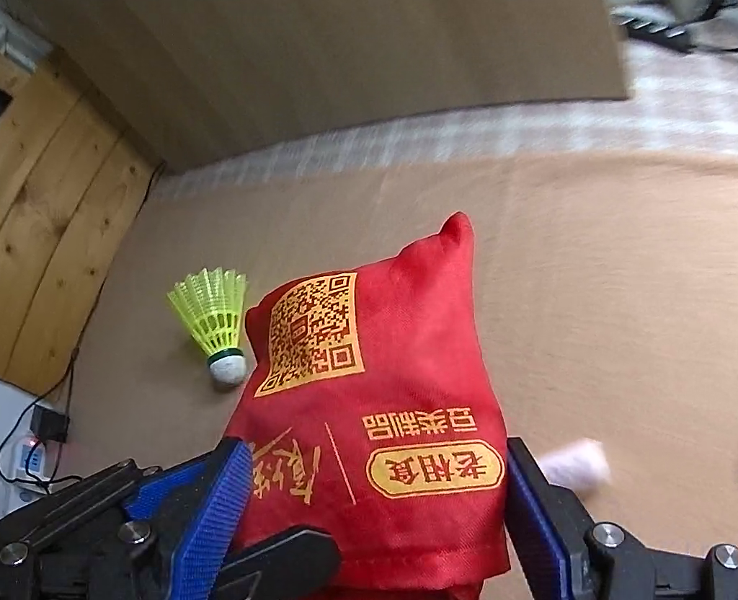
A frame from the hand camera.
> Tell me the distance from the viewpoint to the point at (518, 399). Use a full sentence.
From the lens, the point at (518, 399) is about 19.7 centimetres away.
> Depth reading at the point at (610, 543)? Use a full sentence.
The camera is separated from the point at (610, 543) by 6.8 centimetres.
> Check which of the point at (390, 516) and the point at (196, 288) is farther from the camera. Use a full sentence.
Measured from the camera, the farther of the point at (390, 516) and the point at (196, 288) is the point at (196, 288).
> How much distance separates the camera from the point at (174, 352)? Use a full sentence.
Along the camera's viewing axis, the point at (174, 352) is 37.6 centimetres out.
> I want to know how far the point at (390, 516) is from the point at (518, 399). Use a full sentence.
The distance from the point at (390, 516) to the point at (518, 399) is 11.9 centimetres.
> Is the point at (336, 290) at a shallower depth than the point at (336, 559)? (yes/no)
No
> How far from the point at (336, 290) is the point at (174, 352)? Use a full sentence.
Measured in 3D, the distance from the point at (174, 352) to the point at (336, 290) is 30.1 centimetres.
